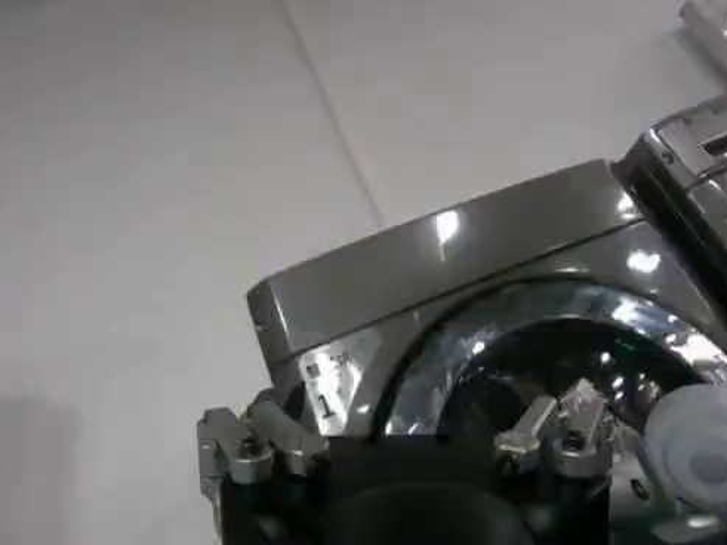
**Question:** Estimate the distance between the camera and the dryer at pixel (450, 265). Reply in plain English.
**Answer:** Maybe 2.4 ft.

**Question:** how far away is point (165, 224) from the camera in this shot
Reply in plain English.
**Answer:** 5.5 ft or so.

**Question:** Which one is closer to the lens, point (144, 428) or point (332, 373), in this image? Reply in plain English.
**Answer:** I'd say point (332, 373).

